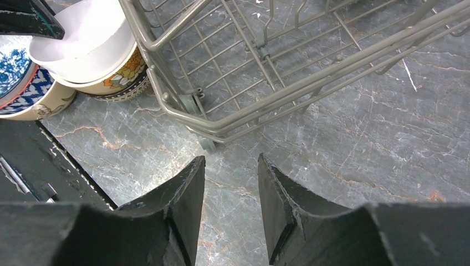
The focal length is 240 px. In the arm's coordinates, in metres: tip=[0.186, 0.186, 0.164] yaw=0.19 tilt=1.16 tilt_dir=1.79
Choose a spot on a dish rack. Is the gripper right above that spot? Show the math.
Dish rack: at (240, 71)
Going straight down, the gripper lands at: (242, 181)
Error right in the picture ~ -0.001 m
Error up in the picture ~ 0.151 m
Picture right, in the arm's axes = (cos(yaw), sin(yaw)) = (cos(0.19), sin(0.19)) = (0.982, 0.189)
Picture up, in the arm's axes = (-sin(yaw), cos(yaw)) = (-0.189, 0.982)
Move = error right * picture right + error up * picture up = -0.001 * (0.982, 0.189) + 0.151 * (-0.189, 0.982) = (-0.030, 0.148) m
Target = tip + move = (0.186, 0.186) + (-0.030, 0.148) = (0.156, 0.334) m
Length of the move = sqrt((-0.030)**2 + 0.148**2) = 0.151 m
Lined up (within 0.02 m)? 0.151 >= 0.02, so no
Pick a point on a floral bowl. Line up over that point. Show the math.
Floral bowl: at (41, 82)
Going straight down, the gripper lands at: (242, 181)
Error right in the picture ~ -0.224 m
Error up in the picture ~ 0.104 m
Picture right, in the arm's axes = (cos(yaw), sin(yaw)) = (cos(0.19), sin(0.19)) = (0.982, 0.189)
Picture up, in the arm's axes = (-sin(yaw), cos(yaw)) = (-0.189, 0.982)
Move = error right * picture right + error up * picture up = -0.224 * (0.982, 0.189) + 0.104 * (-0.189, 0.982) = (-0.240, 0.060) m
Target = tip + move = (0.186, 0.186) + (-0.240, 0.060) = (-0.054, 0.246) m
Length of the move = sqrt((-0.240)**2 + 0.060**2) = 0.247 m
Lined up before the move (within 0.02 m)? 0.247 >= 0.02, so no
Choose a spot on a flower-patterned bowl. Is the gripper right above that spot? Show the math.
Flower-patterned bowl: at (57, 98)
Going straight down, the gripper lands at: (242, 181)
Error right in the picture ~ -0.228 m
Error up in the picture ~ 0.099 m
Picture right, in the arm's axes = (cos(yaw), sin(yaw)) = (cos(0.19), sin(0.19)) = (0.982, 0.189)
Picture up, in the arm's axes = (-sin(yaw), cos(yaw)) = (-0.189, 0.982)
Move = error right * picture right + error up * picture up = -0.228 * (0.982, 0.189) + 0.099 * (-0.189, 0.982) = (-0.243, 0.054) m
Target = tip + move = (0.186, 0.186) + (-0.243, 0.054) = (-0.057, 0.240) m
Length of the move = sqrt((-0.243)**2 + 0.054**2) = 0.249 m
Lined up (within 0.02 m)? 0.249 >= 0.02, so no
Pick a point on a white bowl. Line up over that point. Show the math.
White bowl: at (78, 56)
Going straight down, the gripper lands at: (242, 181)
Error right in the picture ~ -0.145 m
Error up in the picture ~ 0.104 m
Picture right, in the arm's axes = (cos(yaw), sin(yaw)) = (cos(0.19), sin(0.19)) = (0.982, 0.189)
Picture up, in the arm's axes = (-sin(yaw), cos(yaw)) = (-0.189, 0.982)
Move = error right * picture right + error up * picture up = -0.145 * (0.982, 0.189) + 0.104 * (-0.189, 0.982) = (-0.162, 0.075) m
Target = tip + move = (0.186, 0.186) + (-0.162, 0.075) = (0.024, 0.261) m
Length of the move = sqrt((-0.162)**2 + 0.075**2) = 0.179 m
Lined up before the move (within 0.02 m)? 0.179 >= 0.02, so no
